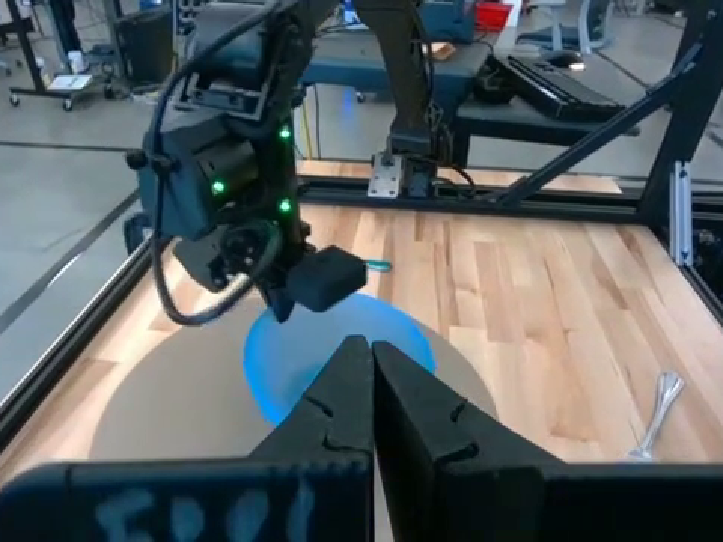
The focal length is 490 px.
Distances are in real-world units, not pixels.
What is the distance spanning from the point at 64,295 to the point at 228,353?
139.9cm

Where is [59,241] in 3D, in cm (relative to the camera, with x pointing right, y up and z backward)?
(-118.5, 11.6, -183.2)

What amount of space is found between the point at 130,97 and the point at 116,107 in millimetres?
137

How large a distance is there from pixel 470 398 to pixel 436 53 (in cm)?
75.0

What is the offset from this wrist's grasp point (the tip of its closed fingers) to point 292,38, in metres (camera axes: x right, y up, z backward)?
(-0.044, 0.158, -0.177)

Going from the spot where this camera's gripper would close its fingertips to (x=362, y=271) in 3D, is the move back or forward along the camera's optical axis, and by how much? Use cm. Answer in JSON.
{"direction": "forward", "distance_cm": 24.4}

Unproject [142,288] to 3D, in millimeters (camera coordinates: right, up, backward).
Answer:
(-275, -22, -594)

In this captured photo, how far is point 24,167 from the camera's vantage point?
228.5 cm

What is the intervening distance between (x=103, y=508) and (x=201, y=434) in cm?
42.3

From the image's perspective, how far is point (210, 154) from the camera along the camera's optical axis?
10.98 inches

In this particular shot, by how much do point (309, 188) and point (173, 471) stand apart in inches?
30.70

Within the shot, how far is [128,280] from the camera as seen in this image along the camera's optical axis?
23.26 inches

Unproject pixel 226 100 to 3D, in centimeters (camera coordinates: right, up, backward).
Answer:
(-7.9, 10.0, -28.2)

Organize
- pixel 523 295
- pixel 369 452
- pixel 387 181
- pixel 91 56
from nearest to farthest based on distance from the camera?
pixel 369 452, pixel 523 295, pixel 387 181, pixel 91 56

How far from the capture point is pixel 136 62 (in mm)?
2959

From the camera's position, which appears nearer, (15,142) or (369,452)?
(369,452)

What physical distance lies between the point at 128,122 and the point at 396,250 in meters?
2.634

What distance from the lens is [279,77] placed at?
0.951ft

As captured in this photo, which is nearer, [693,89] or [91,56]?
[693,89]

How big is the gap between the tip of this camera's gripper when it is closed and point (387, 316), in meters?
0.364

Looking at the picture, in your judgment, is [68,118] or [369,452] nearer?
[369,452]

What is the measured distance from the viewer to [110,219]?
1.963 metres

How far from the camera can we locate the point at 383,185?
781mm

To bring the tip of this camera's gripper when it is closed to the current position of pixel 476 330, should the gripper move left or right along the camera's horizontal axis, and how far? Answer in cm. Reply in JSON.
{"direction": "right", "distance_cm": 12.5}

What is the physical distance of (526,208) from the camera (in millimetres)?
758

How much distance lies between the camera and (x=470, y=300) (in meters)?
0.600

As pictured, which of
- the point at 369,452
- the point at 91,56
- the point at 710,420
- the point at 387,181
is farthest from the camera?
the point at 91,56
